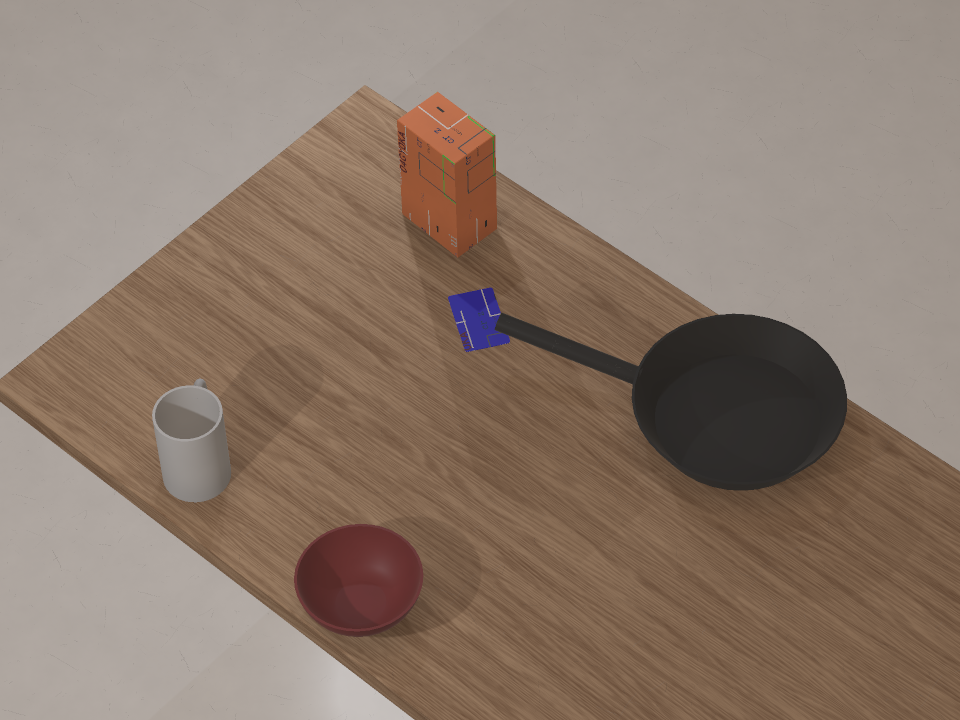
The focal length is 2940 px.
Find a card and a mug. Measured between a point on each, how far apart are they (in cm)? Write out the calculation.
Card: at (477, 319), depth ≈ 341.1 cm
Mug: at (192, 442), depth ≈ 317.2 cm
Offset across the image ≈ 33.6 cm
Depth offset = 341.1 − 317.2 = 23.9 cm
Total distance = √(offset across the image² + depth offset²) = √(33.6² + 23.9²) = 41.2 cm
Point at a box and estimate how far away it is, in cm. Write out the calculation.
Pixel: (447, 174)
Edge pixels: (444, 97), (453, 253)
Size in pixels = √((453 − 444)² + (253 − 97)²) = 156 px
Physical size ≈ 19.1 cm
Depth = focal length × physical size / size in pixels = 2940 × 19.1 / 156 = 360.0 cm
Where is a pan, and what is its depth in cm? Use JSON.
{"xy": [724, 396], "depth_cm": 333.1}
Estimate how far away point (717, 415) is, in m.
3.314
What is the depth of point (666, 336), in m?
3.334
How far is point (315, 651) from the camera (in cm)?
403.8
